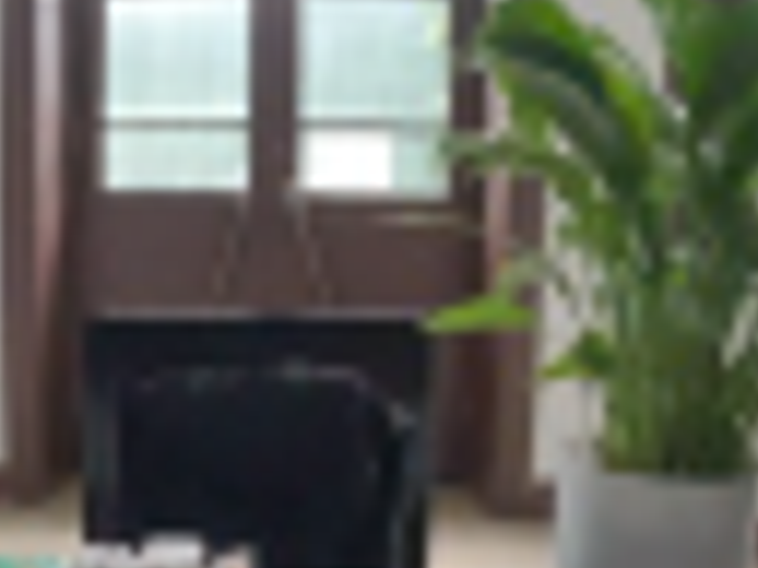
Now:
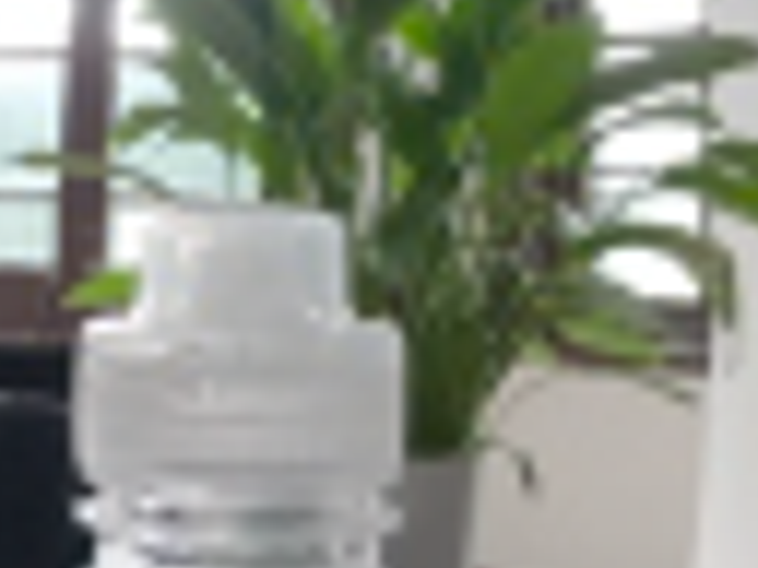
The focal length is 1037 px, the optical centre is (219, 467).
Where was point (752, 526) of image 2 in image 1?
out of view
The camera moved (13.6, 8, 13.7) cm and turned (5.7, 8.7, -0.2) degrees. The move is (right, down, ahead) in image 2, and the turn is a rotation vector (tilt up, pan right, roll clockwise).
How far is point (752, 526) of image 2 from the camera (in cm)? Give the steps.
Same point in image 1: out of view, so can't triangulate
Depth by eye ≈ 127.0 cm
